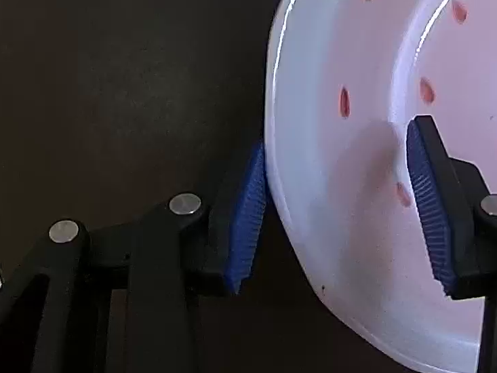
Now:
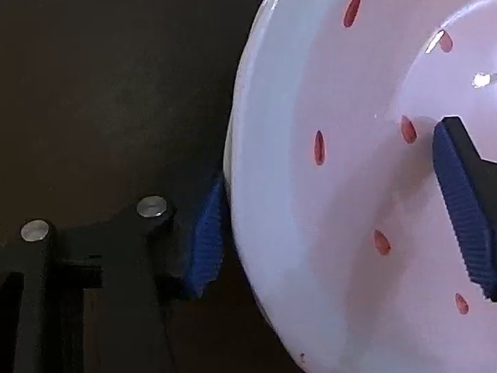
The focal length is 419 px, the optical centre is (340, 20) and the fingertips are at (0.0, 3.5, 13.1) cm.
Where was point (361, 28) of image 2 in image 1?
[380, 0]
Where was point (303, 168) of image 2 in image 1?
[330, 120]
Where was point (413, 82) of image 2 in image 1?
[429, 48]
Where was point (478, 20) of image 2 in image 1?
out of view
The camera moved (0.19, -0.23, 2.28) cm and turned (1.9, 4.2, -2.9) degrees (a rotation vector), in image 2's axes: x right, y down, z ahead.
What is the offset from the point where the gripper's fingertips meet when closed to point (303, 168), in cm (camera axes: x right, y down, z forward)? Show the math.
Match in image 1: (330, 120)
Lens distortion: too large to triangulate
Estimated depth ≈ 9.8 cm
Right of the camera = (x − centre x) × depth / focal length = (303 − 340) × 9.8 / 419 = -0.9 cm
Down from the camera = (y − centre y) × depth / focal length = (168 − 20) × 9.8 / 419 = 3.5 cm
Offset = (right, down, depth) − fingertips = (-0.9, 3.5, 9.8) − (0.0, 3.5, 13.1) = (-0.9, 0.0, -3.3) cm
Would closing now pinch that exact spot? maybe
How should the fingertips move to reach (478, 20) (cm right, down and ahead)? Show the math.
Match in image 1: out of view, so can't triangulate
Estimated depth ≈ 13.7 cm
Right of the camera ≈ 4.7 cm
Down from the camera ≈ 0.0 cm
Offset = (right, down, depth) − fingertips = (4.7, 0.0, 13.7) − (0.0, 3.5, 13.1) = (4.7, -3.5, 0.6) cm
Would closing now pinch that exact spot? no
